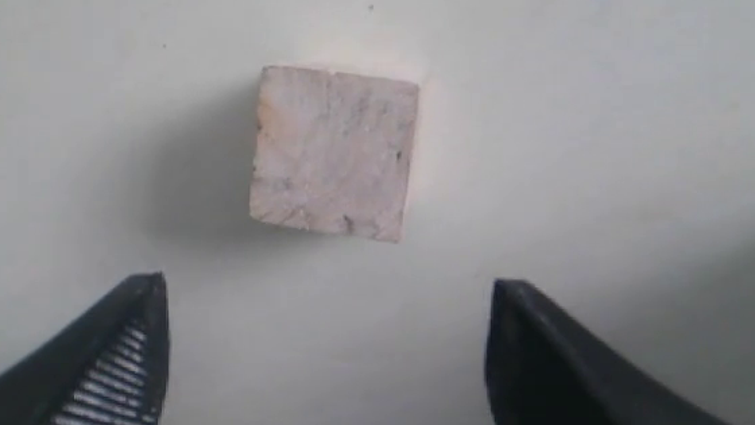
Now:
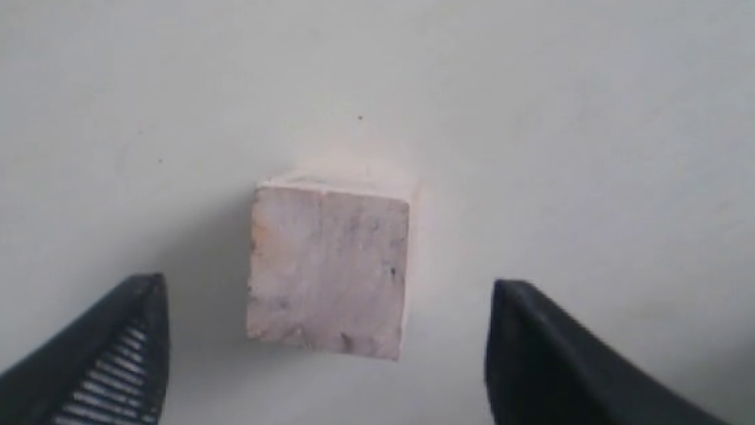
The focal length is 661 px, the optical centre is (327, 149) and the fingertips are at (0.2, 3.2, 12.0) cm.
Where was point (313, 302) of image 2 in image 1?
[317, 184]
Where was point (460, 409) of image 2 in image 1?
[455, 297]
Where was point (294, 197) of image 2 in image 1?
[302, 77]
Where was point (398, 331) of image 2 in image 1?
[400, 215]
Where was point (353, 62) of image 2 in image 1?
out of view
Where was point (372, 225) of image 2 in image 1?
[381, 108]
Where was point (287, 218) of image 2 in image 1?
[295, 99]
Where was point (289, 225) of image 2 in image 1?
[296, 106]
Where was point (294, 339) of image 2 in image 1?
[297, 220]
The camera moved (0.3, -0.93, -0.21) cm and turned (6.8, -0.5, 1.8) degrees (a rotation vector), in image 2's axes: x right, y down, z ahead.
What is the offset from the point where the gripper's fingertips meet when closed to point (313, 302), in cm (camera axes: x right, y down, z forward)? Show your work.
Same point in image 1: (317, 184)
Lens distortion: small
Without the rotation = (317, 184) rotated by (-6.8, 0.5, -1.8) degrees = (325, 264)
Disparity in y = 264 - 302 = -38 px
Pixels from centre = 264 - 149 = 115 px
Depth = (focal length * move down - pixels from centre * move ahead) / disparity = (661 * (-0.93) - 115 * (-0.21)) / (-38) = (-614.73 - (-24.15)) / (-38) = -590.58 / (-38) = 15.5 cm
Right of the camera = (x - centre x) * depth / focal length = (313 - 327) * 15.5 / 661 = -0.3 cm
Down from the camera = (y - centre y) * depth / focal length = (302 - 149) * 15.5 / 661 = 3.6 cm
From the fingertips = (right, down, depth) - fingertips = (-0.3, 3.6, 15.5) - (0.2, 3.2, 12.0) = (-0.5, 0.4, 3.5) cm
Is that point where the fingertips would close? no
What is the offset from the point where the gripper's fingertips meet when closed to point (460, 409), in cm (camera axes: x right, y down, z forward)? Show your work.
Same point in image 1: (455, 297)
Lens distortion: small, but there's too little parallax to triangulate reliably
Depth ≈ 19.4 cm
Right of the camera = (x - centre x) * depth / focal length = (460 - 327) * 19.4 / 661 = 3.9 cm
Down from the camera = (y - centre y) * depth / focal length = (409 - 149) * 19.4 / 661 = 7.6 cm
From the fingertips = (right, down, depth) - fingertips = (3.9, 7.6, 19.4) - (0.2, 3.2, 12.0) = (3.7, 4.4, 7.4) cm
Is that point where the fingertips would close? no
